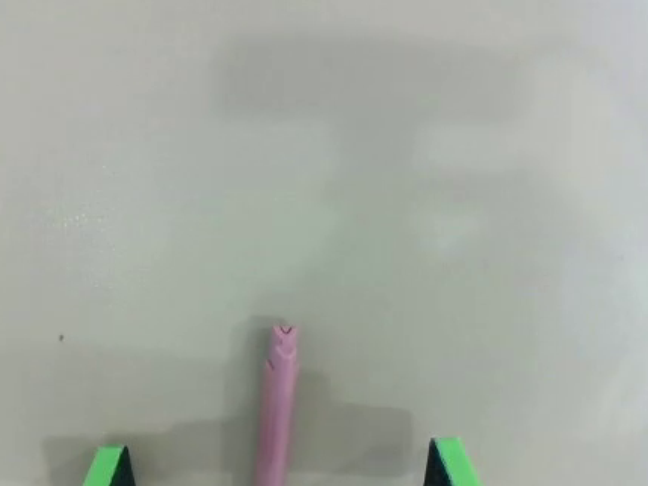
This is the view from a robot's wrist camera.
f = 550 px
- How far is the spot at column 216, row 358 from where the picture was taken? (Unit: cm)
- approx. 14.0 cm
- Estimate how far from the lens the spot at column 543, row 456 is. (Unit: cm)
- approx. 16.4 cm
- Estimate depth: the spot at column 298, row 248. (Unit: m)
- approx. 0.139 m
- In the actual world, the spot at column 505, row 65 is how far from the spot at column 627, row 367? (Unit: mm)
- approx. 106 mm
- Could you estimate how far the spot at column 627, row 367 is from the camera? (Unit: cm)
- approx. 16.4 cm
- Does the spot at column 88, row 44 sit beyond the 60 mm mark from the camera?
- yes
